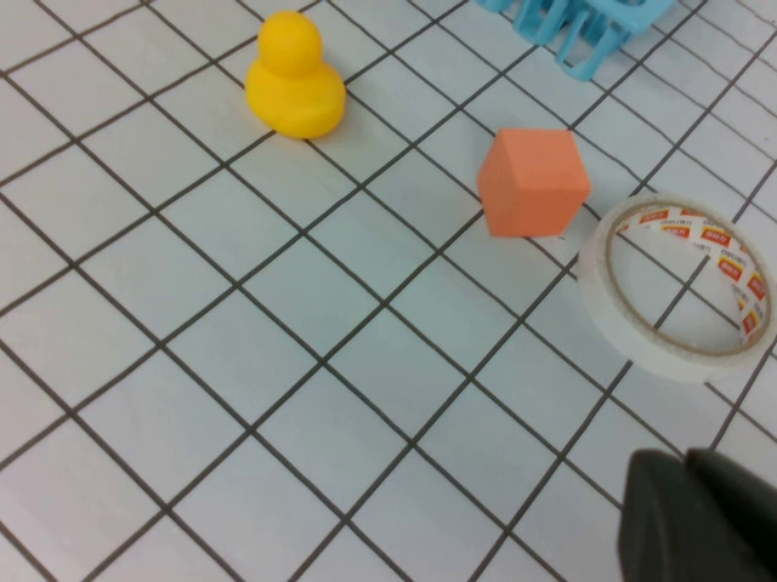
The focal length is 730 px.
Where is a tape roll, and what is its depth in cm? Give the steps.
Location: (657, 352)
Endpoints: (597, 228), (763, 352)
Size in pixels = √((763 − 597)² + (352 − 228)²) = 207 px
Physical size ≈ 9.2 cm
Distance = focal length × physical size / size in pixels = 730 × 9.2 / 207 = 32.4 cm
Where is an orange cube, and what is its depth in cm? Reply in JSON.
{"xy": [532, 181], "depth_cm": 32.3}
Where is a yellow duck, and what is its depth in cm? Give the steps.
Location: (295, 91)
Endpoints: (263, 26), (316, 136)
Size in pixels = √((316 − 263)² + (136 − 26)²) = 122 px
Physical size ≈ 5.3 cm
Distance = focal length × physical size / size in pixels = 730 × 5.3 / 122 = 31.7 cm
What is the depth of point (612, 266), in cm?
36.0
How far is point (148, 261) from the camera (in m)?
0.303
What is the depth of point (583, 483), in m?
0.300
